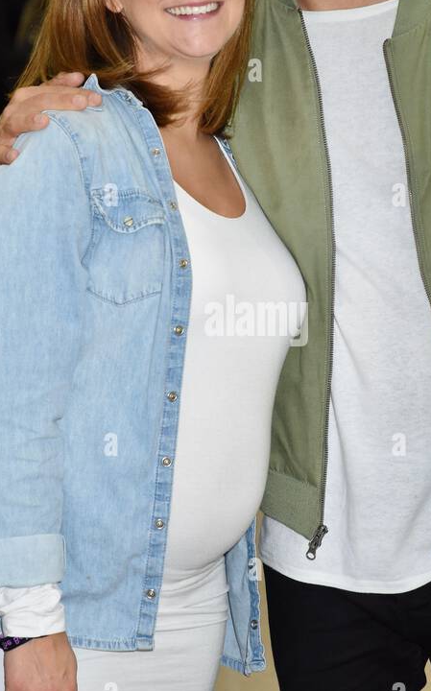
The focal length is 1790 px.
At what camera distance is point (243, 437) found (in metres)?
2.11

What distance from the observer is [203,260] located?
2.06 metres

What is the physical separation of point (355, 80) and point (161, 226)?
1.54ft

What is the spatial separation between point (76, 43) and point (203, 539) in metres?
0.61

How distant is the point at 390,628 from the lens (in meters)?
2.36

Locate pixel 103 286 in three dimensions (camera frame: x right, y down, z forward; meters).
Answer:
(-0.13, -0.07, 2.00)

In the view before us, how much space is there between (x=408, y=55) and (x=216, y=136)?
0.27 meters

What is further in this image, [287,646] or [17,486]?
[287,646]

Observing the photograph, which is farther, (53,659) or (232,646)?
(232,646)

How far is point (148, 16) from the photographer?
2.13 metres

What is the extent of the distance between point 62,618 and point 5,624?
0.07m

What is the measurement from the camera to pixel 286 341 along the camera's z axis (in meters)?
2.14

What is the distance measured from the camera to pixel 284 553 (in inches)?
94.3

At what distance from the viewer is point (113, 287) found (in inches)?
78.8

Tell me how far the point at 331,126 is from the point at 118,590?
0.70m

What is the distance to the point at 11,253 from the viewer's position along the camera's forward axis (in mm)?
1932

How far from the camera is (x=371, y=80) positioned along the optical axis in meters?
2.36

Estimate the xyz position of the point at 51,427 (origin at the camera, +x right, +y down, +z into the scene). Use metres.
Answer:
(-0.18, 0.09, 1.97)

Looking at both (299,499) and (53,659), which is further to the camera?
(299,499)

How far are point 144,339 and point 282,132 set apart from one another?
1.53 ft

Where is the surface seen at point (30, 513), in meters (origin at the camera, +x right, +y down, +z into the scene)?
(-0.20, 0.18, 1.96)
